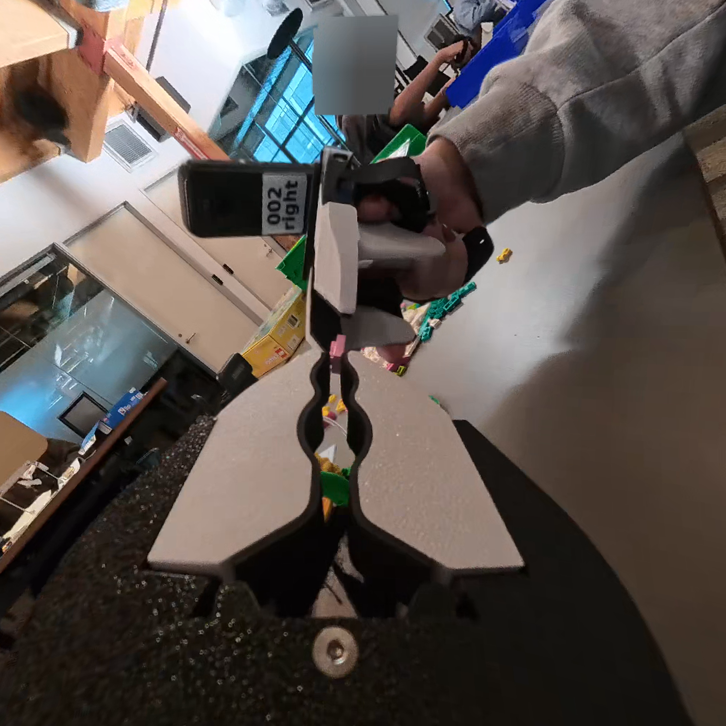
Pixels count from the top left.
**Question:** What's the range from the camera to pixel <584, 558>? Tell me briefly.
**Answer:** 6.6 cm.

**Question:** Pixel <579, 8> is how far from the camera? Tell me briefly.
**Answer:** Around 26.2 cm.

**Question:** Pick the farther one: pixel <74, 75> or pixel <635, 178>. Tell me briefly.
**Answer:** That would be pixel <74, 75>.

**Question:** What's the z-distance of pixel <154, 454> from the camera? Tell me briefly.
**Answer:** Close to 201.7 cm.

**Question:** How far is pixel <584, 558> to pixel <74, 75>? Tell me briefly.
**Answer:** approx 494.4 cm

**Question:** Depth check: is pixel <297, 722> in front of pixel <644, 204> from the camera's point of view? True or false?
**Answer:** True.

